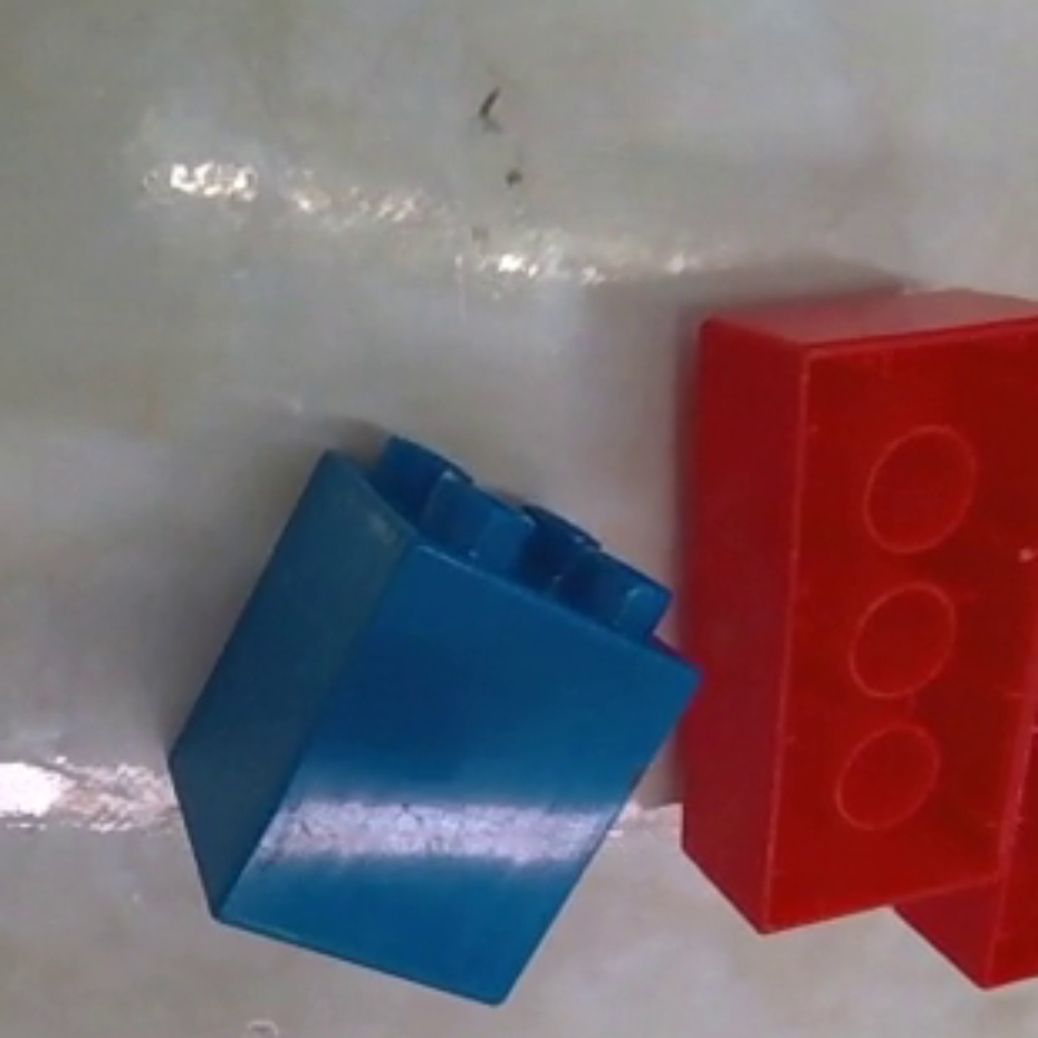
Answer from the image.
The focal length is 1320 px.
depth from camera for the blue brick
Use a full sentence.
Answer: The camera sees the blue brick at a depth of 11.4 cm.
Measured side to side, is the blue brick larger than 6 cm? (Y/N)
Answer: N
